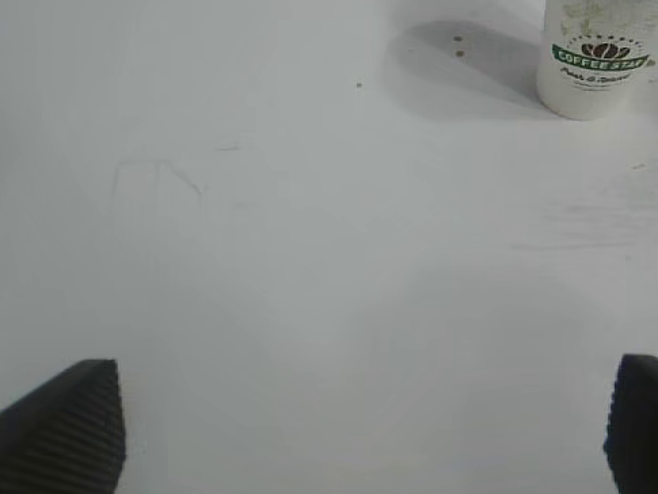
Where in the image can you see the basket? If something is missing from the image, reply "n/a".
n/a
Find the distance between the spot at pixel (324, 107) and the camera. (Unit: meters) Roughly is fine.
0.48 m
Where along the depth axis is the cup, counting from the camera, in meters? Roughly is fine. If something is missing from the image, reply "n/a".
0.37 m
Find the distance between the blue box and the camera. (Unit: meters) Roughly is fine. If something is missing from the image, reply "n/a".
n/a
